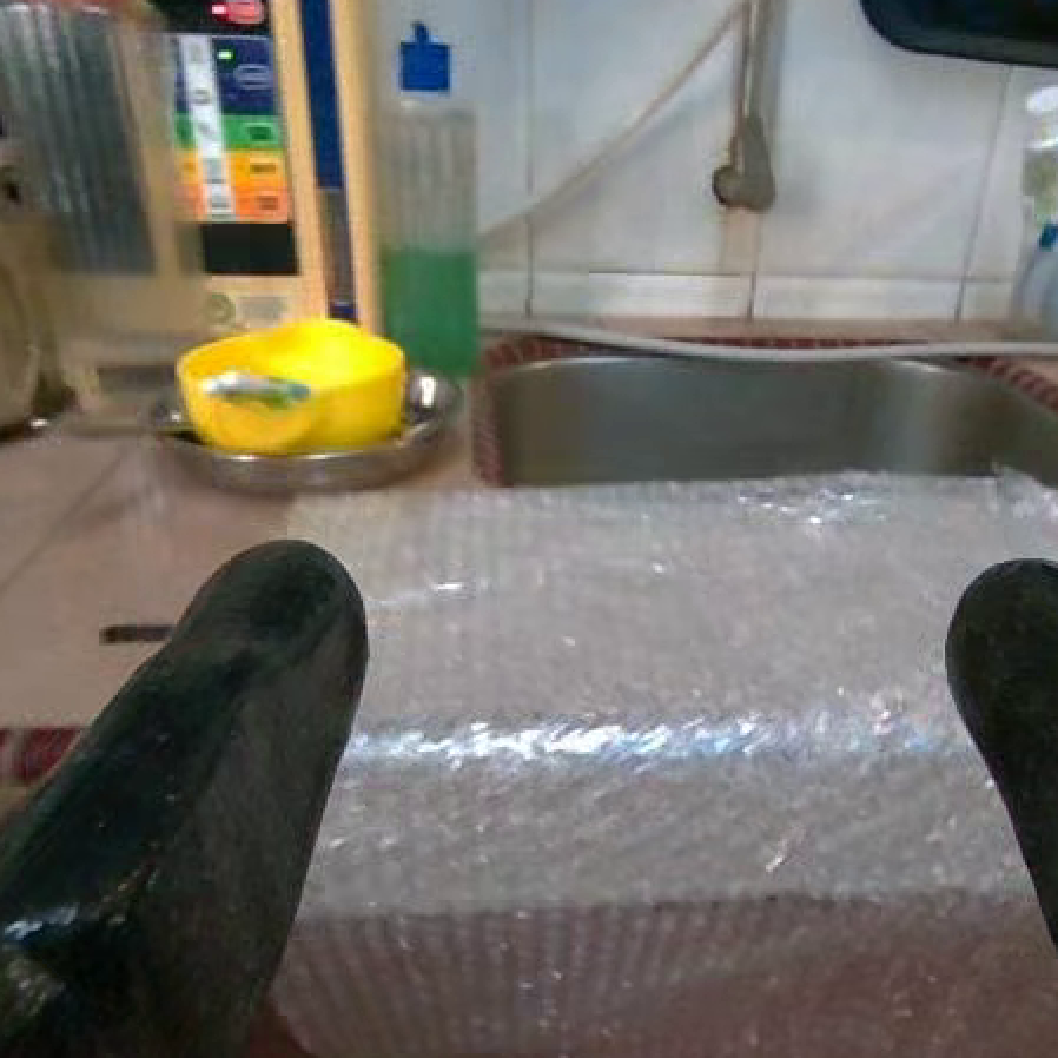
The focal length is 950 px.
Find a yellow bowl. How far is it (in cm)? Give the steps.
Pixel: (366, 375)
Edge pixels: (184, 399), (404, 377)
Size in the image = sqrt((404 - 184)**2 + (399 - 377)**2) = 221 px
Real size ~ 10.1 cm
Distance = focal length * real size / size in the image = 950 * 10.1 / 221 = 43.4 cm
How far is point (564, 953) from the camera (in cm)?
33.1
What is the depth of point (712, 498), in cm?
42.0
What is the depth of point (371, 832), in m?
0.287
